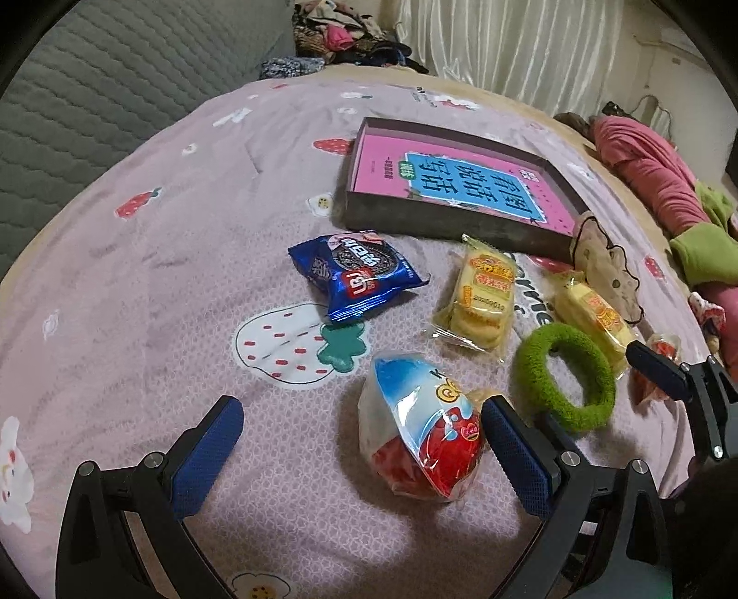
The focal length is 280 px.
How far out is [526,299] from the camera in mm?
203

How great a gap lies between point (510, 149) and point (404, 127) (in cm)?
17.3

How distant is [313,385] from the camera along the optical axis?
5.68 inches

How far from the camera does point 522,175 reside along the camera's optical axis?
34.6cm

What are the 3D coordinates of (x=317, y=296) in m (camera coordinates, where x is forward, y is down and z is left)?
(0.180, -0.012, 0.030)

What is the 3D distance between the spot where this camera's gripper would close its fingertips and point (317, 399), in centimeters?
2.7

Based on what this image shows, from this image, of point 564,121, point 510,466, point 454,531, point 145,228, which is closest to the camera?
point 510,466

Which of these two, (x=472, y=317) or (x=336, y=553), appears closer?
(x=336, y=553)

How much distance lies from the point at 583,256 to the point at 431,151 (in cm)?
26.0

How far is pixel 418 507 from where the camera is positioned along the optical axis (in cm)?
11.0

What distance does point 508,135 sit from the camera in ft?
1.450

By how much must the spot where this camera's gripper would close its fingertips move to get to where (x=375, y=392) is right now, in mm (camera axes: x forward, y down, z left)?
(-21, -5, -4)

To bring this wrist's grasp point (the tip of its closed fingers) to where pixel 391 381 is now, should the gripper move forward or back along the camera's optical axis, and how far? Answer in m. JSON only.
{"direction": "back", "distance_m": 0.022}

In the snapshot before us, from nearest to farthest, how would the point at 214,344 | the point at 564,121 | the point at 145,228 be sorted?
the point at 214,344 → the point at 145,228 → the point at 564,121

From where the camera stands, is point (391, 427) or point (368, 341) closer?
point (391, 427)

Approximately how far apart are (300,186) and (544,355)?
0.258 metres

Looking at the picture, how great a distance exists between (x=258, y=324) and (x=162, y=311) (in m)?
0.074

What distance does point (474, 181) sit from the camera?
0.305 m

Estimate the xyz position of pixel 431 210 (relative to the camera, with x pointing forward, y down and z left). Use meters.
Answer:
(0.222, -0.087, -0.055)

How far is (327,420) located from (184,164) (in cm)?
35.9

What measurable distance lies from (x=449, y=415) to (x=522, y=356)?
0.090 metres

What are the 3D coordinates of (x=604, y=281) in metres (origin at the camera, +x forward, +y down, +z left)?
(0.172, -0.029, -0.198)

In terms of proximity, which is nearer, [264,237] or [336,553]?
[336,553]

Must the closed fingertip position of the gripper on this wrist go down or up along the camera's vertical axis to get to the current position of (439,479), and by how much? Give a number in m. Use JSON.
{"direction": "down", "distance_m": 0.024}

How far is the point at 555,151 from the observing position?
0.467m

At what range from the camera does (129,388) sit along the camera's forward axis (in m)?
0.123

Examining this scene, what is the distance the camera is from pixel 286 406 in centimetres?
13.5
